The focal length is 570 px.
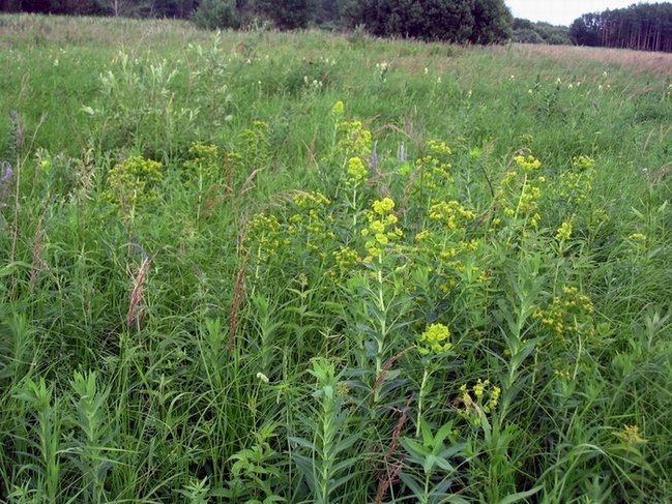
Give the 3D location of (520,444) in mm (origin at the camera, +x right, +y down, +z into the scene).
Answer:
(577, 603, 1778)

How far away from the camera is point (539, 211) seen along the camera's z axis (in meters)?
3.34

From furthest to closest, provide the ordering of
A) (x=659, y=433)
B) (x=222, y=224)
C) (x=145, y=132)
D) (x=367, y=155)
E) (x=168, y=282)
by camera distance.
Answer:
(x=145, y=132) > (x=367, y=155) > (x=222, y=224) > (x=168, y=282) > (x=659, y=433)

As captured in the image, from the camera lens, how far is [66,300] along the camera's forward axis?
2.23 meters

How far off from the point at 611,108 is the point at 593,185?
3.92 m

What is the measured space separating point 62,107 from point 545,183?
427cm

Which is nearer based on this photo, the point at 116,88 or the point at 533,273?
the point at 533,273

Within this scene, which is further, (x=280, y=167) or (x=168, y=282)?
(x=280, y=167)

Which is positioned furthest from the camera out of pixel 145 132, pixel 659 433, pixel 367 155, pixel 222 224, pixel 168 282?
pixel 145 132

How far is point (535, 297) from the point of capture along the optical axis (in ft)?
6.25

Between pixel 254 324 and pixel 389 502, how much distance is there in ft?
3.15

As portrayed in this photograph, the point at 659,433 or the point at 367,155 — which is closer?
the point at 659,433

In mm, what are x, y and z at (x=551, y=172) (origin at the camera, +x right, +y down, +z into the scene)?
(1640, -607, 4322)

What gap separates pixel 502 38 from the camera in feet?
81.7

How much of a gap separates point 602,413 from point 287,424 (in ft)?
3.26

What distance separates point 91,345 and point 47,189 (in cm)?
102

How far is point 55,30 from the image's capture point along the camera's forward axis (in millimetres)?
13861

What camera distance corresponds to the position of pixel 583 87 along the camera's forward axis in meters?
9.29

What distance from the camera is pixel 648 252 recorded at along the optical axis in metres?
2.70

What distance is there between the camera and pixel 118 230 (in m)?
2.56

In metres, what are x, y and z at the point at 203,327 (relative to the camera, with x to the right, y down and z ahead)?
(-0.49, 0.28, 2.11)

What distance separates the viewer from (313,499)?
161 cm

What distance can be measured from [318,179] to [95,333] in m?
1.81
